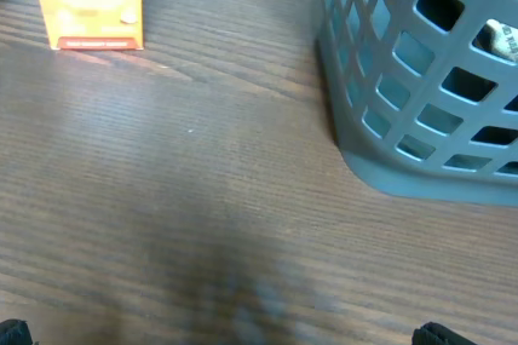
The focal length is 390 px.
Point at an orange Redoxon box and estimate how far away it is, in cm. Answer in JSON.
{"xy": [92, 13], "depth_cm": 27.0}
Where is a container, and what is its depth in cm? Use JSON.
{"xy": [442, 137], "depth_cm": 21.6}
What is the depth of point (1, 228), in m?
0.207
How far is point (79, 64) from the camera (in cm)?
28.3
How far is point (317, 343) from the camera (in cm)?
19.8
